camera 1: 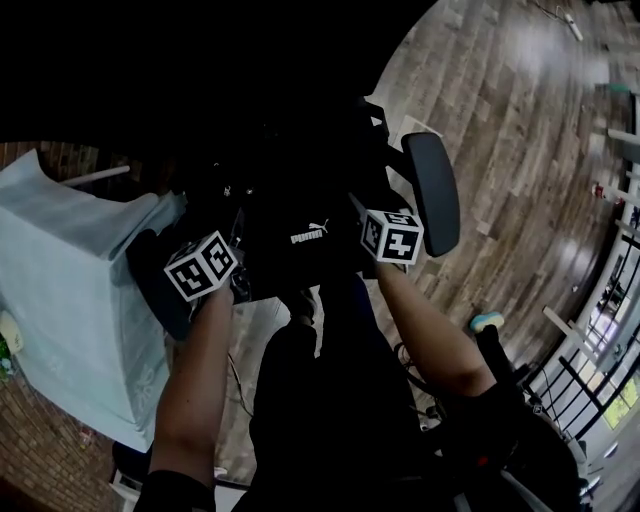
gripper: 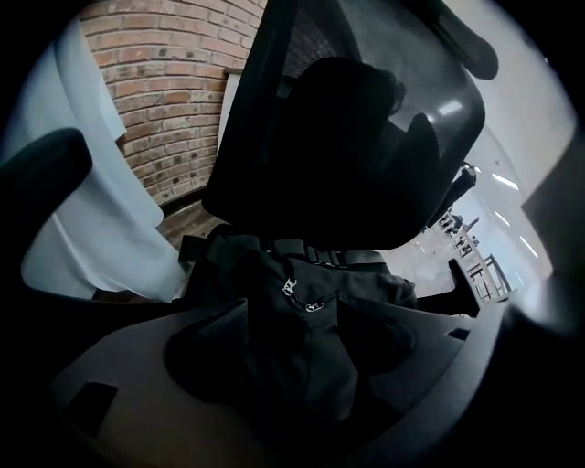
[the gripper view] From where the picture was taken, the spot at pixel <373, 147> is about 6.3 inches away.
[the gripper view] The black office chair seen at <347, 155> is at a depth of 6.6 inches.
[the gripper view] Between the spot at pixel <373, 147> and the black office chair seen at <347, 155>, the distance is 1.6 inches.
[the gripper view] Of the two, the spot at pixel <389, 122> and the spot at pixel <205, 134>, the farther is the spot at pixel <205, 134>.
